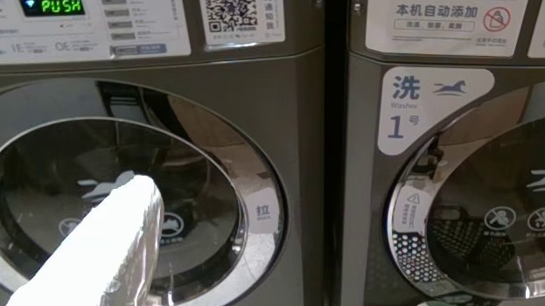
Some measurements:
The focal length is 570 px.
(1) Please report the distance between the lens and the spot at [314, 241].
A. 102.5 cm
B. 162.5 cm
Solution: A
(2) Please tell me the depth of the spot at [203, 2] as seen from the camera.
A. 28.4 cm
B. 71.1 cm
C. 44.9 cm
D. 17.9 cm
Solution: B
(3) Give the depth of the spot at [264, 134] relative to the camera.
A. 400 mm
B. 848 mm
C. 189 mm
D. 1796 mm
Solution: B
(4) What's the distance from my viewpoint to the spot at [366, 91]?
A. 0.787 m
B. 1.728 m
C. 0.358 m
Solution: A
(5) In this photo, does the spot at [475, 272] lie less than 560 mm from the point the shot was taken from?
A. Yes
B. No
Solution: B
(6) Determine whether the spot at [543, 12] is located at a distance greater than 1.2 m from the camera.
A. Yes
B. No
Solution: B
